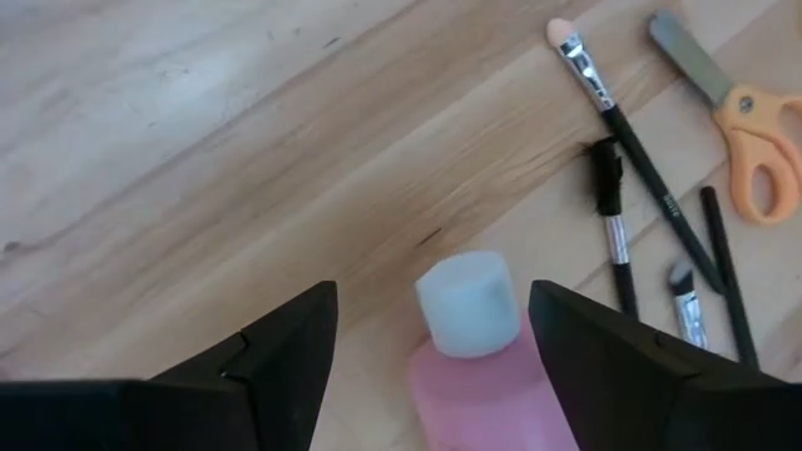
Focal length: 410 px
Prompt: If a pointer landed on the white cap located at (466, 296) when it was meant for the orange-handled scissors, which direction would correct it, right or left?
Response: right

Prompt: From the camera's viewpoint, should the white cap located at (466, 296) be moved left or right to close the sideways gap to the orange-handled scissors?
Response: right

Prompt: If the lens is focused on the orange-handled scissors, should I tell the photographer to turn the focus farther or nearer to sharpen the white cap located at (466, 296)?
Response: nearer

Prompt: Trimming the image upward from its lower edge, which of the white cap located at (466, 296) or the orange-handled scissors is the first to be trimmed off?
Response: the white cap

